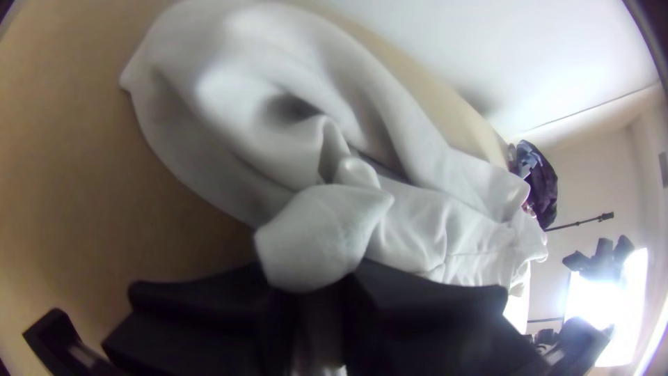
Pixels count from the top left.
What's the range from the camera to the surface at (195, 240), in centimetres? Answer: roughly 9.2 cm
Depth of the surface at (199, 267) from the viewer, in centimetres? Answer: roughly 9.0 cm
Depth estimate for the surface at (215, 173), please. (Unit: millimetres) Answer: roughly 100 mm
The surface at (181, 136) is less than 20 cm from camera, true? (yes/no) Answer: yes
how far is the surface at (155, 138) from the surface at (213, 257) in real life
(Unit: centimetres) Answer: roughly 6.0 cm
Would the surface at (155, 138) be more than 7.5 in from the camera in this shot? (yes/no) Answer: no
